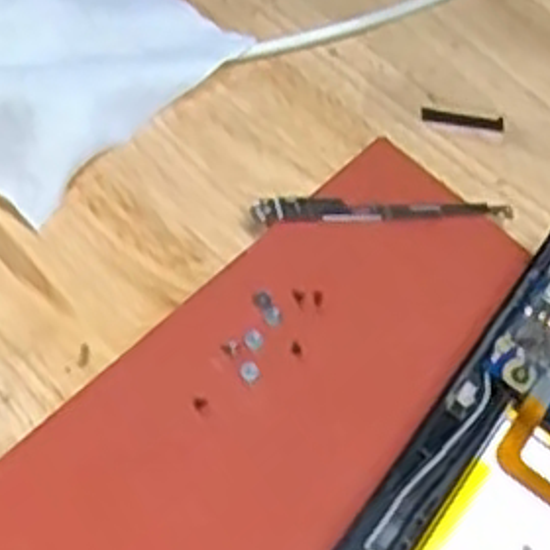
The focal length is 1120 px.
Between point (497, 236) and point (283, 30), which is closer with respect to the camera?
point (497, 236)

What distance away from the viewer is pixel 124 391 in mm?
244

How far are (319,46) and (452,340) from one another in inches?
3.97

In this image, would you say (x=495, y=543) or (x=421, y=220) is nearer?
(x=495, y=543)

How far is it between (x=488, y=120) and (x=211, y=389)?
0.402 ft

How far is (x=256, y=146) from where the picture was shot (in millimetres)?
297

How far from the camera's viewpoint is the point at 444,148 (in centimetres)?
30.8

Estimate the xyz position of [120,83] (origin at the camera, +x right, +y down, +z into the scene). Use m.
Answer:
(-0.041, -0.051, 0.295)

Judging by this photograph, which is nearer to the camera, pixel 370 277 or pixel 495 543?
pixel 495 543

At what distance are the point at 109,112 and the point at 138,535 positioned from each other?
0.114m

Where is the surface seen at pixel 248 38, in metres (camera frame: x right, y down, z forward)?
(-0.007, -0.067, 0.311)

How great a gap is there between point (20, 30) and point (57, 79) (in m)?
0.018

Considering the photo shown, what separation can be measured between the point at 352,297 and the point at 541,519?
0.063m

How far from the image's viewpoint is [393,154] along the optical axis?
0.298 metres

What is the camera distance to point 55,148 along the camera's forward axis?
0.908 feet

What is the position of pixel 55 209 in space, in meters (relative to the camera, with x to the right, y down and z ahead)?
(-0.054, -0.016, 0.273)

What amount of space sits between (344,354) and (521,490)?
0.154 ft

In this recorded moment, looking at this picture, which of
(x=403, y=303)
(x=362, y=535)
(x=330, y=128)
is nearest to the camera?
(x=362, y=535)

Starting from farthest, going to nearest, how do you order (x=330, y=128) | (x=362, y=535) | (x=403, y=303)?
(x=330, y=128) → (x=403, y=303) → (x=362, y=535)

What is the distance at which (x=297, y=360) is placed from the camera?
259mm

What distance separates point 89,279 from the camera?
0.868ft

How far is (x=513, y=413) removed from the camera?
25.7 centimetres

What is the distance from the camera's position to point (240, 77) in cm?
30.9
